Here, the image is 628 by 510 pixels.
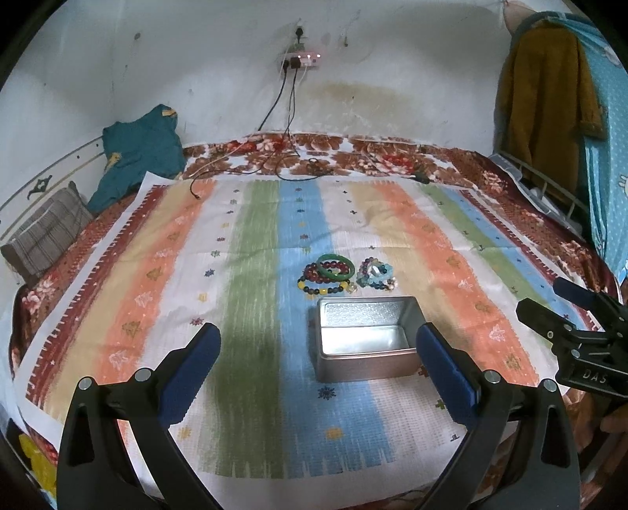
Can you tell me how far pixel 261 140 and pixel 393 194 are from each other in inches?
24.76

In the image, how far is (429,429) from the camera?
0.210 m

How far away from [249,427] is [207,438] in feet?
0.180

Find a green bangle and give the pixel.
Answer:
(335, 266)

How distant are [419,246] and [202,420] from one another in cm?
52.3

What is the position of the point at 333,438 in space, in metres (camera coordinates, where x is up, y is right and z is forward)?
(-0.198, 0.017, 0.211)

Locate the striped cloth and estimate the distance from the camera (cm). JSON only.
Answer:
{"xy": [251, 275], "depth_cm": 41.7}

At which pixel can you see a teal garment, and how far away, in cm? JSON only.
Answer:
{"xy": [137, 153], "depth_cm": 66.9}

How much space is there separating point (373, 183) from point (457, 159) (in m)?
0.588

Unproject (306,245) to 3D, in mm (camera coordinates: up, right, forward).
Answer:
(28, -24, 503)

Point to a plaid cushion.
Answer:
(47, 235)

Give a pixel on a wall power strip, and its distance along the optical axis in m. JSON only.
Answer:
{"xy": [304, 59], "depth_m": 0.730}

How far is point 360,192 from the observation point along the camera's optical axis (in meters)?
0.722

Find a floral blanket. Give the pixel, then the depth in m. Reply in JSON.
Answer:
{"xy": [353, 155], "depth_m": 0.932}

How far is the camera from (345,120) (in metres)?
0.970

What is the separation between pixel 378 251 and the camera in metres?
0.492

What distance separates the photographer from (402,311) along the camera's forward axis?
33.1 centimetres

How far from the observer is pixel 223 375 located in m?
0.267

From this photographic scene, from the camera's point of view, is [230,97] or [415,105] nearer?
[230,97]

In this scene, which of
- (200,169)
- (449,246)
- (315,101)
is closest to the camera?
(449,246)

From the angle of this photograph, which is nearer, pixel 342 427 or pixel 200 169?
pixel 342 427

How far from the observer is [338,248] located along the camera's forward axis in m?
0.494

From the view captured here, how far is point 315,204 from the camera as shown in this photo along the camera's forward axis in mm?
638
